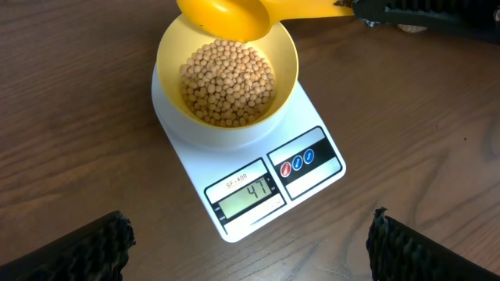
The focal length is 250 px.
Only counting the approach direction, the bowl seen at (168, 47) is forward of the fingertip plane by 15.8 centimeters.
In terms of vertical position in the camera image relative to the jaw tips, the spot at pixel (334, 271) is further down.
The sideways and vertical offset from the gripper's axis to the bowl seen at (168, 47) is 7.1 centimeters to the left and 4.9 centimeters up.
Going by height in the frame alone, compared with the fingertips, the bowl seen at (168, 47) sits higher.
